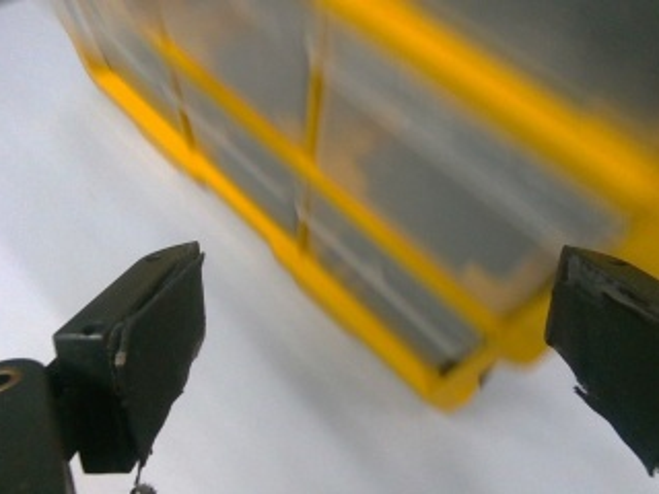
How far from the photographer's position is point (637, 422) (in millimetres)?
72

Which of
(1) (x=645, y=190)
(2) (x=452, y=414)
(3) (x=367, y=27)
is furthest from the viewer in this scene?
(2) (x=452, y=414)

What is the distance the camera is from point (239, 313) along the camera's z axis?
30.9cm

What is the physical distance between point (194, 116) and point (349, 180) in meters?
0.140

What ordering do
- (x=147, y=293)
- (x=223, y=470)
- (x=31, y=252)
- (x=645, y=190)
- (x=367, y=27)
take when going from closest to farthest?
(x=147, y=293) → (x=645, y=190) → (x=367, y=27) → (x=223, y=470) → (x=31, y=252)

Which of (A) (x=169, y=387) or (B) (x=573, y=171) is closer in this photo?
(A) (x=169, y=387)

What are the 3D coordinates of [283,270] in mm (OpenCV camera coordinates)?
(-34, 17, 329)

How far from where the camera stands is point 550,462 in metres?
0.280

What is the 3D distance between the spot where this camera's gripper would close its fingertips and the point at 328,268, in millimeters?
182

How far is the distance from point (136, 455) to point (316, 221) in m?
0.174

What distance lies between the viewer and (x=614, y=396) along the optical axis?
0.077 m

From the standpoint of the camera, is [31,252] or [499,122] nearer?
[499,122]

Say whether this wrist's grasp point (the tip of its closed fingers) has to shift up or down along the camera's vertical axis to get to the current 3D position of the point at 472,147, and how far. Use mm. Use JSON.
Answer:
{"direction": "up", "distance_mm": 37}

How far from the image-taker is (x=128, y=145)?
37.2 cm

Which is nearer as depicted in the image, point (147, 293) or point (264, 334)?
point (147, 293)

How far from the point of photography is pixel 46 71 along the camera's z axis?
40.4 cm

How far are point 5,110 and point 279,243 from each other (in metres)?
0.273

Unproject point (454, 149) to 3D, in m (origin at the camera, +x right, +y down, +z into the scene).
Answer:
(0.039, -0.031, 0.141)

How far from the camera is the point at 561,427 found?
291 mm

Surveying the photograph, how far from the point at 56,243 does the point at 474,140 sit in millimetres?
306

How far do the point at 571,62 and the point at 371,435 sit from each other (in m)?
0.235

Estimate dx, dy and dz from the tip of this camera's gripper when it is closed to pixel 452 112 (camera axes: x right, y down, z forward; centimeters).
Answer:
(2.8, -4.7, 2.3)

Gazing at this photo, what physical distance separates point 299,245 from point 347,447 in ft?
0.426

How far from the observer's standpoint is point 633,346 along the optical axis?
7.2cm

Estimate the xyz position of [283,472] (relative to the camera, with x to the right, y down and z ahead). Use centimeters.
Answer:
(-2.7, 13.4, 26.4)

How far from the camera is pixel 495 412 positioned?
0.958ft

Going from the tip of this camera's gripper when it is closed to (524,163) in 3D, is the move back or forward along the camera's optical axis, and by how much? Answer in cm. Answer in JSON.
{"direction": "forward", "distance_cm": 1.8}
